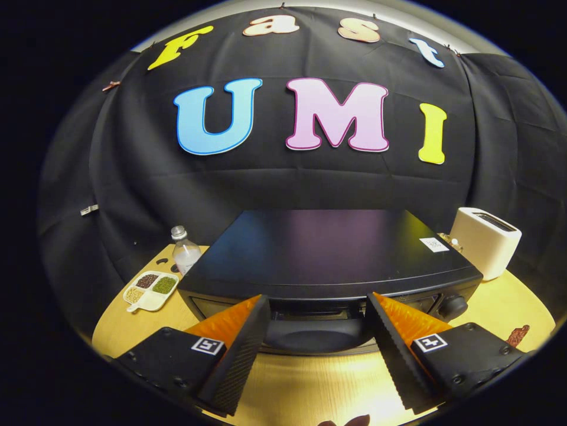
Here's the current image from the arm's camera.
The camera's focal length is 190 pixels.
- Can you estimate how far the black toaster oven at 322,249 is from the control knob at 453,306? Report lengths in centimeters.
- about 17.2 cm
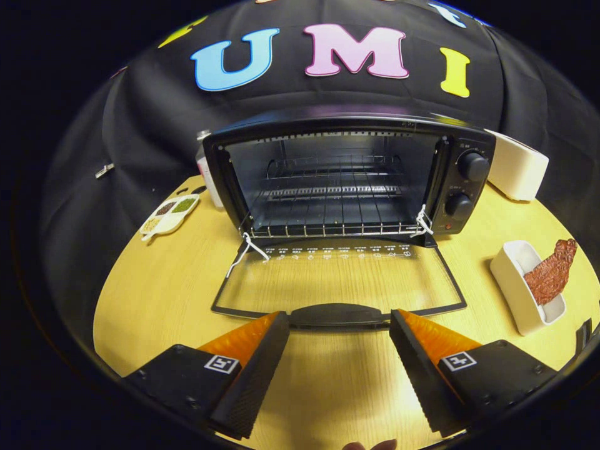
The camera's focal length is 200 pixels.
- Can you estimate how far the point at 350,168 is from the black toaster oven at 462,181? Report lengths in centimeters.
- about 23.0 cm
